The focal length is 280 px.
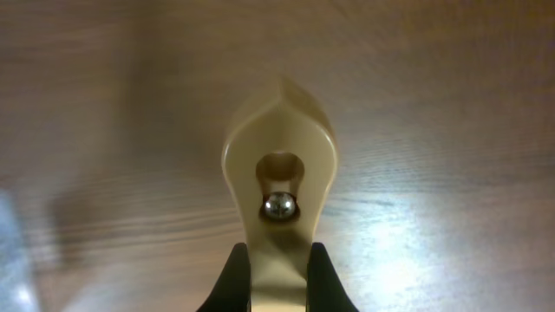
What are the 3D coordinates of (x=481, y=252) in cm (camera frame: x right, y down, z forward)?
(20.8, 9.8, 28.0)

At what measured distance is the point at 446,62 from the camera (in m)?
0.22

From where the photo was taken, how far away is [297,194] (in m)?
0.07

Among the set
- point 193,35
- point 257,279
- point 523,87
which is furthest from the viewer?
point 523,87

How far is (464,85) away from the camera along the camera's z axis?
229 millimetres

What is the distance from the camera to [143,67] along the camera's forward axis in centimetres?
21.3

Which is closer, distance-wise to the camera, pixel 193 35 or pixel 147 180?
pixel 193 35

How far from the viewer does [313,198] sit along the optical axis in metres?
0.07

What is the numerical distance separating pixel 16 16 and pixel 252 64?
0.17 metres

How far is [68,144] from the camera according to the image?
8.99 inches

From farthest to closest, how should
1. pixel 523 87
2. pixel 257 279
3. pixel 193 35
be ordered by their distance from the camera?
pixel 523 87 > pixel 193 35 > pixel 257 279

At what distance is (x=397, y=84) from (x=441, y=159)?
3.18 inches

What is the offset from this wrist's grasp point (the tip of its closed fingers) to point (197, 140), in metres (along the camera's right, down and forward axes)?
(-0.064, -0.046, 0.138)

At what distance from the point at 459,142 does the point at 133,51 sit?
27.7 centimetres

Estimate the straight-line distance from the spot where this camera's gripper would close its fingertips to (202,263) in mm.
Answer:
199

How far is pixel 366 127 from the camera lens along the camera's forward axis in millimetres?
236

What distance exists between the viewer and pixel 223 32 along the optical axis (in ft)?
0.68

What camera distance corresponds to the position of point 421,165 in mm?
248

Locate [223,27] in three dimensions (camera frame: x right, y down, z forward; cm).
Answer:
(-3.8, -9.4, 20.7)

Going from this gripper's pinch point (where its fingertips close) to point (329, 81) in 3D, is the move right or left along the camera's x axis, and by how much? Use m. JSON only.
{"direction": "right", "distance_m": 0.044}

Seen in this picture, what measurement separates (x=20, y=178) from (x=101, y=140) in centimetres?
8.0

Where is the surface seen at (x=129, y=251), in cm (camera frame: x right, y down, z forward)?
(-13.6, 9.1, 26.1)

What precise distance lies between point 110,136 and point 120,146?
11mm

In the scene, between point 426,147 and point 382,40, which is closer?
point 382,40

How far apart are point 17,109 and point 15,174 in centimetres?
5.7

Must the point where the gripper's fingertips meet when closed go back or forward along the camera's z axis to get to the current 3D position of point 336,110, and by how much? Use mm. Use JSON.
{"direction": "forward", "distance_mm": 135}

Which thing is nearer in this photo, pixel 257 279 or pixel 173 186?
pixel 257 279
